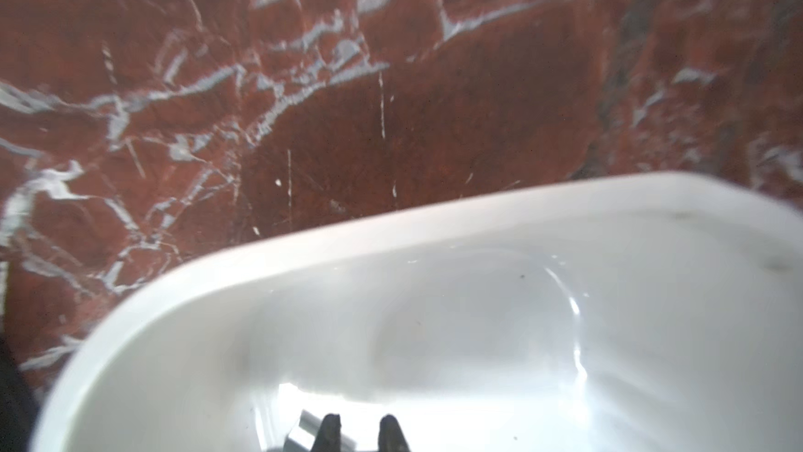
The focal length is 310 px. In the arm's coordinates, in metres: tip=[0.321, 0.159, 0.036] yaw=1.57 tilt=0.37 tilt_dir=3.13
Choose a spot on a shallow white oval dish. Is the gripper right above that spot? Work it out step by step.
Shallow white oval dish: at (583, 323)
Going straight down, the gripper lands at: (352, 429)
Gap right in the image ≈ 0.088 m
Gap up in the image ≈ 0.022 m
Image right, in the arm's axes = (cos(yaw), sin(yaw)) = (cos(1.57), sin(1.57)) = (0.001, 1.000)
Image up, in the arm's axes = (-sin(yaw), cos(yaw)) = (-1.000, 0.001)
Move = gap right * image right + gap up * image up = 0.088 * (0.001, 1.000) + 0.022 * (-1.000, 0.001) = (-0.022, 0.088) m
Goal = tip + move = (0.321, 0.159) + (-0.022, 0.088) = (0.299, 0.247) m
Distance to move = sqrt((-0.022)^2 + 0.088^2) = 0.091 m
Lined up (within 0.02 m)? 0.091 >= 0.02, so no
